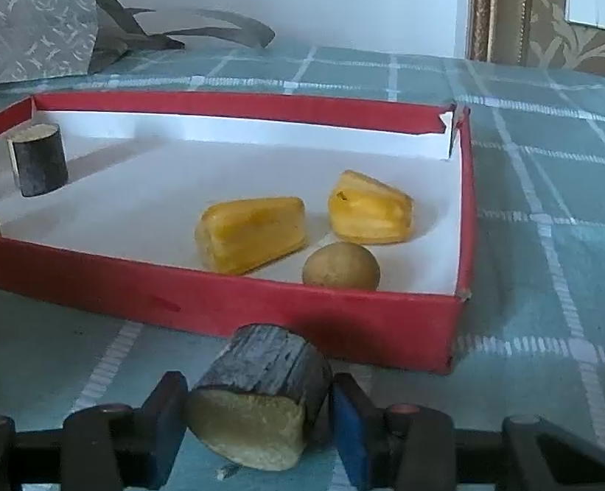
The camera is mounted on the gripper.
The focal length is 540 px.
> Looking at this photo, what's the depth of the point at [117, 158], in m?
Looking through the camera, the point at [117, 158] is about 0.347m away.
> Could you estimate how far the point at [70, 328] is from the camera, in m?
The distance from the camera to the point at [70, 328] is 0.210m.
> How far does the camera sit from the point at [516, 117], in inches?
The range from the camera to the point at [516, 117] is 17.2in.
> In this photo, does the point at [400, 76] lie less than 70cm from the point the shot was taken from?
yes
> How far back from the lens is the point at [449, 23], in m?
In this image, the depth of the point at [449, 23] is roughly 0.746m.
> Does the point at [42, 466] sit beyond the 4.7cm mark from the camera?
yes
